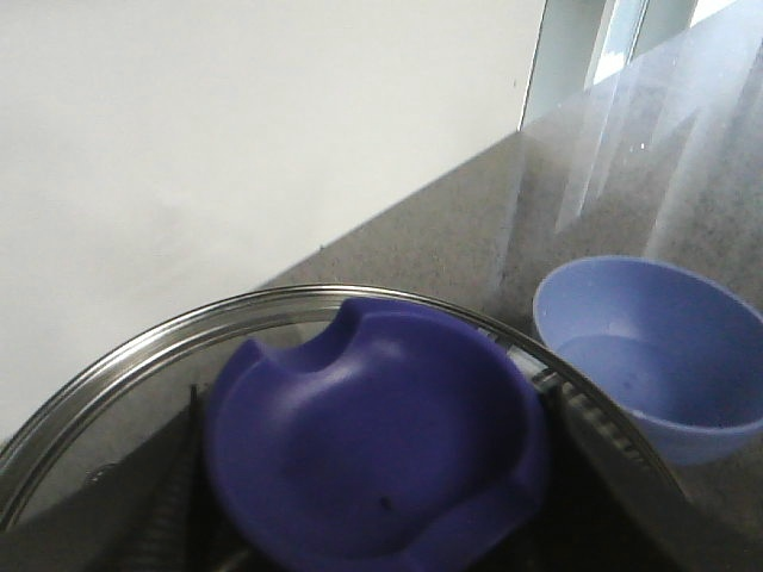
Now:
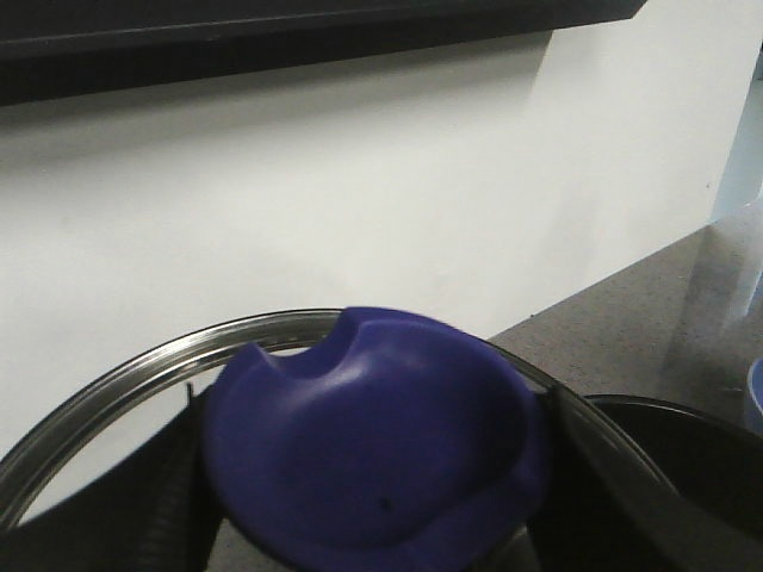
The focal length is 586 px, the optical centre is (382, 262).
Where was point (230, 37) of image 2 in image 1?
out of view
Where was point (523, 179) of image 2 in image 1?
[276, 73]
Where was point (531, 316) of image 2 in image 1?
[322, 246]
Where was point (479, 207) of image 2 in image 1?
[214, 112]
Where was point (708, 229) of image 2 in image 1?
[519, 133]
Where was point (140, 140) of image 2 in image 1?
out of view
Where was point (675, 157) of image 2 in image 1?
[475, 50]
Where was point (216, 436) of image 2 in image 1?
on the gripper
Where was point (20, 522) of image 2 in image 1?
on the gripper
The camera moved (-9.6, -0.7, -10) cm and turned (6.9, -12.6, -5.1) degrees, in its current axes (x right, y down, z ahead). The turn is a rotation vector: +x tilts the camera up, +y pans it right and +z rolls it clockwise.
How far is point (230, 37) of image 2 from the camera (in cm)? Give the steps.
Same point in image 1: out of view, so can't triangulate
Depth by eye ≈ 24.3 cm
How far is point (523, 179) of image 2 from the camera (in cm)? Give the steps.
Same point in image 1: (276, 73)
Lens distortion: small
Without the rotation = (276, 73) rotated by (-6.9, 12.6, 5.1) degrees = (421, 148)
Disparity in x = 421 − 523 = -102 px
Pixels from centre = 421 − 382 = 39 px
Depth = (focal length × move right − pixels from centre × move ahead) ÷ disparity = (586 × (-9.6) − 39 × (-10)) ÷ (-102) = (-5625.6 − (-390)) ÷ (-102) = -5235.6 ÷ (-102) = 51.3 cm
